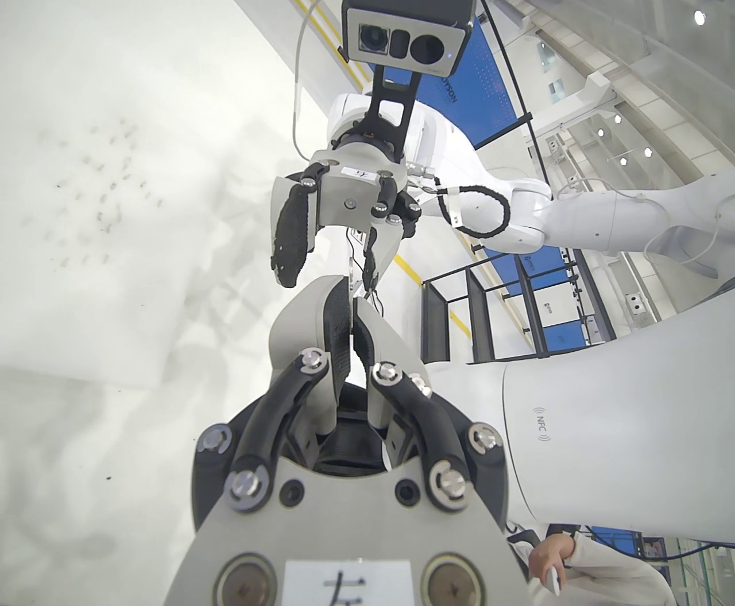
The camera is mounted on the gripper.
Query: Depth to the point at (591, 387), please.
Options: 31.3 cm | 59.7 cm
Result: 31.3 cm
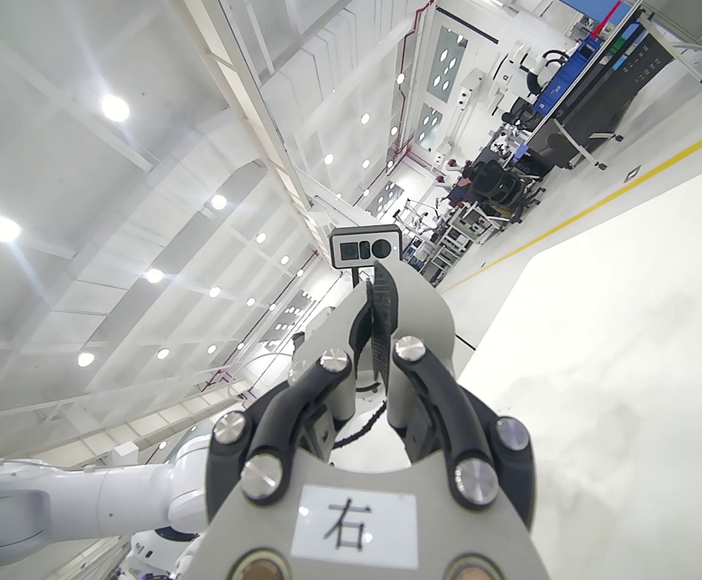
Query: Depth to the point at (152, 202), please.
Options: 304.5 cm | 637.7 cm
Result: 304.5 cm
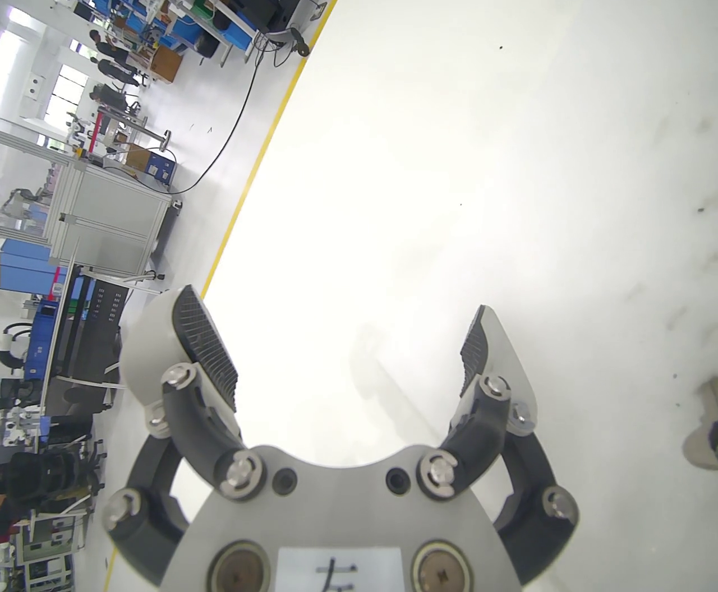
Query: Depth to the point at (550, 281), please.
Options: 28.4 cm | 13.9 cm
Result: 13.9 cm
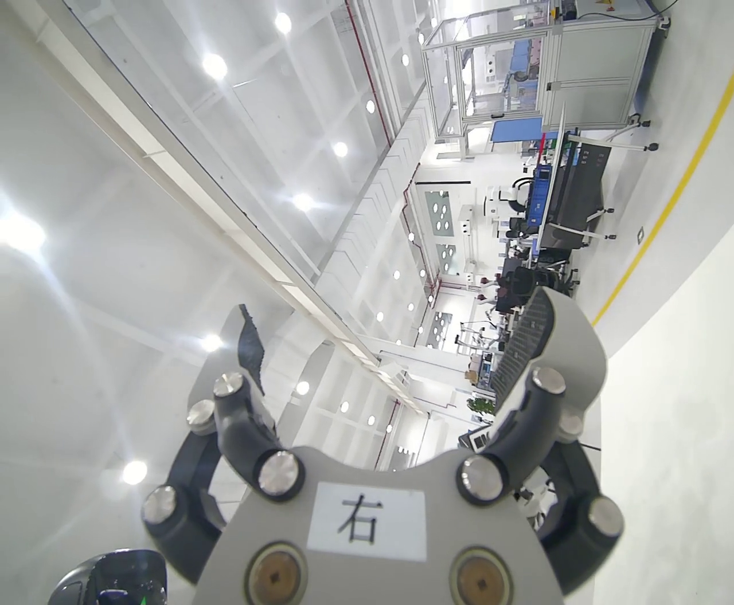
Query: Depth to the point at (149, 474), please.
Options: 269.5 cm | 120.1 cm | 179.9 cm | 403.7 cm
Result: 269.5 cm
